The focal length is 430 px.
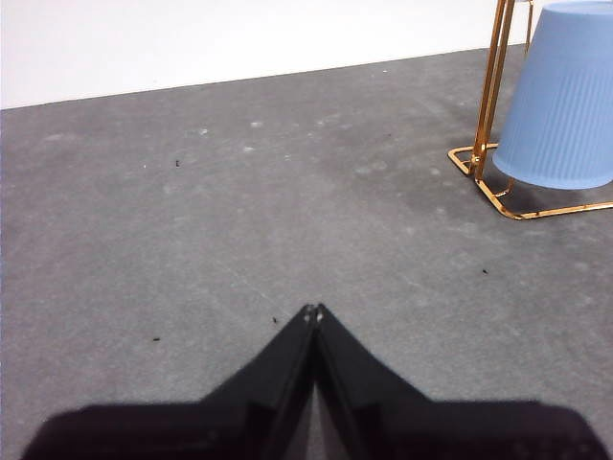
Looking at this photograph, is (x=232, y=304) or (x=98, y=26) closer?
(x=232, y=304)

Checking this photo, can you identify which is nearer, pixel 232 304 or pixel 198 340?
pixel 198 340

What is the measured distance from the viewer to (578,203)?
35.3 cm

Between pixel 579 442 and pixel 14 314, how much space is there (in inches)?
13.04

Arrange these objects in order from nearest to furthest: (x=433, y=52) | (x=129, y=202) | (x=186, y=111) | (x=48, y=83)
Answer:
(x=129, y=202) < (x=186, y=111) < (x=48, y=83) < (x=433, y=52)

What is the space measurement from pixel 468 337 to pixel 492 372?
0.080ft

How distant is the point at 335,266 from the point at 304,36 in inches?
19.28

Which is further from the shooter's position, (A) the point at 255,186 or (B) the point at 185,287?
(A) the point at 255,186

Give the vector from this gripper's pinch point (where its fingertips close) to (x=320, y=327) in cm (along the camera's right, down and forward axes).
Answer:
(0.2, -0.2, -2.1)

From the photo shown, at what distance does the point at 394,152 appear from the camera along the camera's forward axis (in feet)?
1.464

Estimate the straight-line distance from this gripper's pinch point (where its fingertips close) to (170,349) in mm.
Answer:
157

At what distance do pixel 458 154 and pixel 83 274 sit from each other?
35.0 centimetres

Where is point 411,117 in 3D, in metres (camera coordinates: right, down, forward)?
(0.116, -0.135, 0.519)

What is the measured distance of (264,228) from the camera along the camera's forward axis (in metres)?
0.351

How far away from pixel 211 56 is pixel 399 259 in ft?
1.630

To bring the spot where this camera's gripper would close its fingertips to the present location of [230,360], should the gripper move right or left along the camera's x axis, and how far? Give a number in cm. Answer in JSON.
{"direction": "left", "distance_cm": 4.7}

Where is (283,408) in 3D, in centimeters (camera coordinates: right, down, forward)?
(-0.6, 3.3, 8.1)

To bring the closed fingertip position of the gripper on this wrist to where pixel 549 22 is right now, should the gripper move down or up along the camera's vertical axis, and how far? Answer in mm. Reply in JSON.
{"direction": "up", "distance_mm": 155}

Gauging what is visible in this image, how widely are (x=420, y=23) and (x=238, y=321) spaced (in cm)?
62.4

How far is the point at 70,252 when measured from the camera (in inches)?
13.40

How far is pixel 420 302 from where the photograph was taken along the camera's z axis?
0.908ft

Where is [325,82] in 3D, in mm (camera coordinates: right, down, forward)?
(17, -218, 643)

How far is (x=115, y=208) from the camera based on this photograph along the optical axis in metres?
0.388

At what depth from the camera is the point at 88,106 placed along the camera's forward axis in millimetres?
616

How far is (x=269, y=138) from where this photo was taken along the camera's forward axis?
1.617ft

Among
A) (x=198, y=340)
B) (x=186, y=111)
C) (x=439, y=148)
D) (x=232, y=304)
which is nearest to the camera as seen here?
(x=198, y=340)

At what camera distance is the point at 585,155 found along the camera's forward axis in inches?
11.15
